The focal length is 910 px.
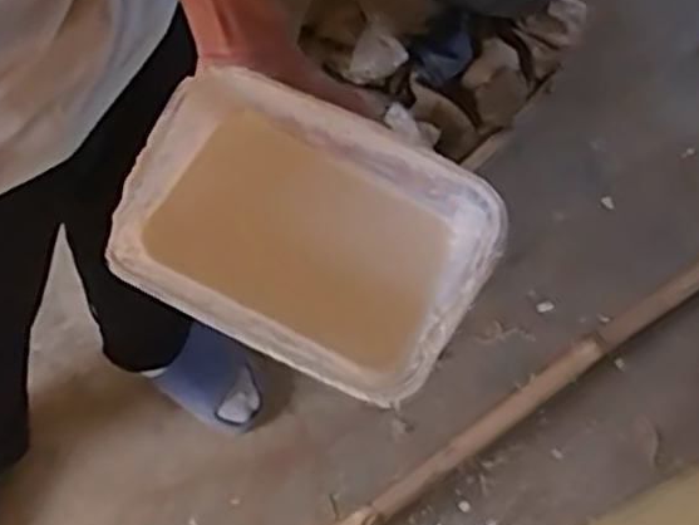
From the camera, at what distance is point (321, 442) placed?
52.83 inches

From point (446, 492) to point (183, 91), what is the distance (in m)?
0.996

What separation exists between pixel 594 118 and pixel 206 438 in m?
0.802

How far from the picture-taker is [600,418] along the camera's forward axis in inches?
54.03

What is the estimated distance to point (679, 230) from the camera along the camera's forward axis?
56.02 inches

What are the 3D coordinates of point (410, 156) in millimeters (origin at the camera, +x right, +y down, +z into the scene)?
(29, -50, 434)

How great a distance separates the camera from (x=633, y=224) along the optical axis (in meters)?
1.439

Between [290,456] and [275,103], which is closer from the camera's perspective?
[275,103]

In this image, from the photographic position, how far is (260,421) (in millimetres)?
1344

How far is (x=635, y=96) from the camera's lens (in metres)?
1.543

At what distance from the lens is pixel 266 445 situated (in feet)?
4.369

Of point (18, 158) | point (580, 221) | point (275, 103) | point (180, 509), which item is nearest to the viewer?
point (275, 103)

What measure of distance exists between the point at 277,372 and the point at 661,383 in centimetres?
56.0

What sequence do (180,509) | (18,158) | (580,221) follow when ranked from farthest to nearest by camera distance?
(580,221), (180,509), (18,158)

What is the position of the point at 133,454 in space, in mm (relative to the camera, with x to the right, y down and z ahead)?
(-311, 273, 1314)

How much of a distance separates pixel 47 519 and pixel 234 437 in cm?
27.8

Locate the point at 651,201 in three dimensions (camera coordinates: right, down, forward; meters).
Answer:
(0.463, -0.096, 1.449)

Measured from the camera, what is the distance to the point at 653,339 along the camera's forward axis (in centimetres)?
140.6

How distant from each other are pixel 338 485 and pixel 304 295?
30.2cm

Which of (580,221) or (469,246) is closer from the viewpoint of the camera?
(469,246)

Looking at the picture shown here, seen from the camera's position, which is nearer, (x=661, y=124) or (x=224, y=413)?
(x=224, y=413)

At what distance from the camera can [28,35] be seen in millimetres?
433

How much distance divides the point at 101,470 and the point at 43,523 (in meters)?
0.102
